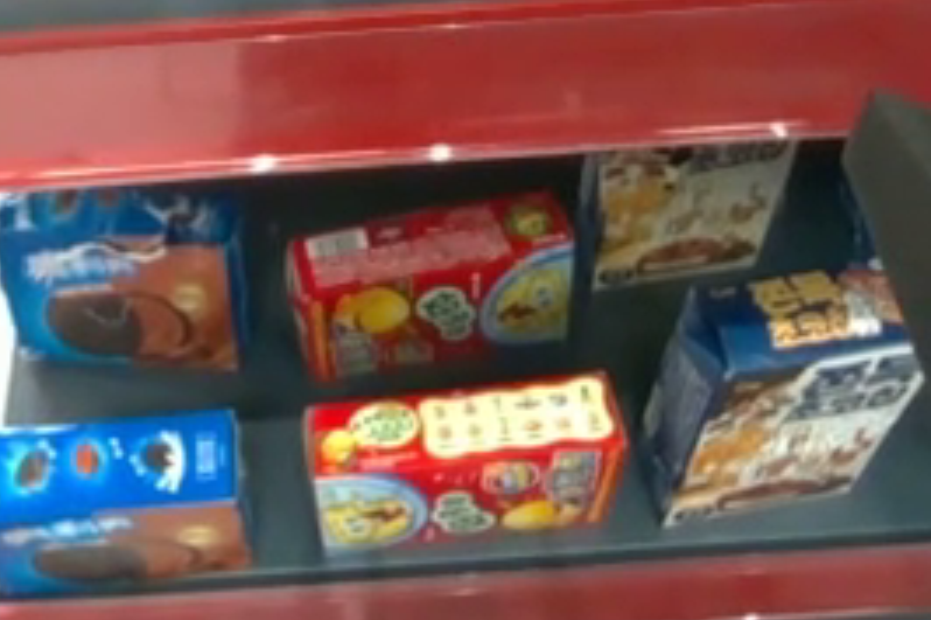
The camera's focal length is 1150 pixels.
Prompt: Compute the real length of the cracker box located at (460, 464). Answer in mm.
Response: 141

Prompt: Find the depth of the cracker box located at (460, 464). Answer in mm.
Response: 507

